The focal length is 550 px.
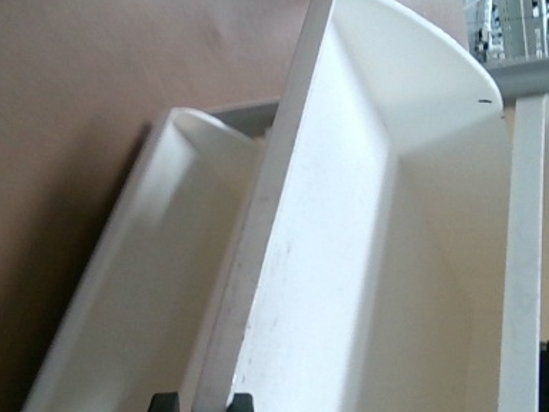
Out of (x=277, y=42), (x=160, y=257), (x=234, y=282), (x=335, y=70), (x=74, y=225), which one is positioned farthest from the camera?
(x=277, y=42)

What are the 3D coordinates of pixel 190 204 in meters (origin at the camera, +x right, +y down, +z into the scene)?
(-0.051, -0.001, 0.333)

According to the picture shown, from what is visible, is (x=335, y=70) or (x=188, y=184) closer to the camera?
(x=335, y=70)

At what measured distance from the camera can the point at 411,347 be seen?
0.280 metres

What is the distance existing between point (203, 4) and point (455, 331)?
285mm

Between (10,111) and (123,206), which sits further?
(123,206)

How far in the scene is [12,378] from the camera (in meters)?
0.256

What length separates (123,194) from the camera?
0.312m

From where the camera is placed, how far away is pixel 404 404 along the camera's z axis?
0.871 feet

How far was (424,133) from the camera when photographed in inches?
11.44

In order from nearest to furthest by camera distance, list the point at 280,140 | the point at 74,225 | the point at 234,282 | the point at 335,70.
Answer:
the point at 234,282 → the point at 280,140 → the point at 335,70 → the point at 74,225

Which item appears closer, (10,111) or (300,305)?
(300,305)

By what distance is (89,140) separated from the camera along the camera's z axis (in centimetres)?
30.6

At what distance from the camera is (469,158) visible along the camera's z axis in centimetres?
28.9

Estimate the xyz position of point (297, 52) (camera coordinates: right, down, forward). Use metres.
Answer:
(0.009, -0.062, 0.223)

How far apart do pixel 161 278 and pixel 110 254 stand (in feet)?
0.121

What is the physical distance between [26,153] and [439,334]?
0.234 m

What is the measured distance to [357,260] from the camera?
262 mm

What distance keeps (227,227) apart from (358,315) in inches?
4.57

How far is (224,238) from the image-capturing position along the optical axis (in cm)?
34.1

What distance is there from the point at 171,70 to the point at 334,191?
0.583ft

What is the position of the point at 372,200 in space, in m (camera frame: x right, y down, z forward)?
(0.048, -0.003, 0.279)

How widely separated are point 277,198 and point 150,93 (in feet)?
0.665
